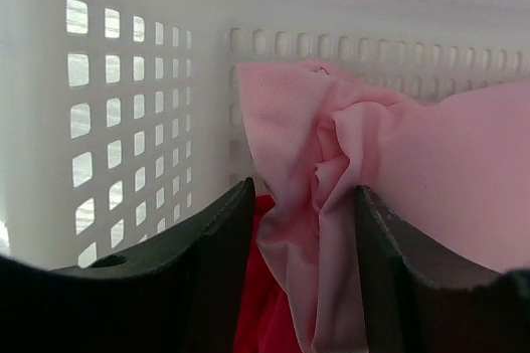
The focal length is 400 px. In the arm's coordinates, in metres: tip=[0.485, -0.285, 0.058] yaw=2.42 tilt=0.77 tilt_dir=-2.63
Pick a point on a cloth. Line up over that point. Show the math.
Cloth: pixel (517, 173)
Where the gripper would land: (300, 187)
Offset right in the image ~ 0.097 m
Offset up in the image ~ 0.002 m
Image right, in the arm's axes = (cos(yaw), sin(yaw)) = (cos(2.42), sin(2.42)) = (-0.751, 0.661)
Image up, in the arm's axes = (-sin(yaw), cos(yaw)) = (-0.661, -0.751)
Move = offset right * image right + offset up * image up = 0.097 * (-0.751, 0.661) + 0.002 * (-0.661, -0.751) = (-0.074, 0.063) m
New position = tip + move = (0.485, -0.285) + (-0.074, 0.063) = (0.411, -0.222) m
Distance to move = sqrt((-0.074)**2 + 0.063**2) = 0.097 m
Lined up before moving (within 0.02 m)? 0.097 >= 0.02, so no
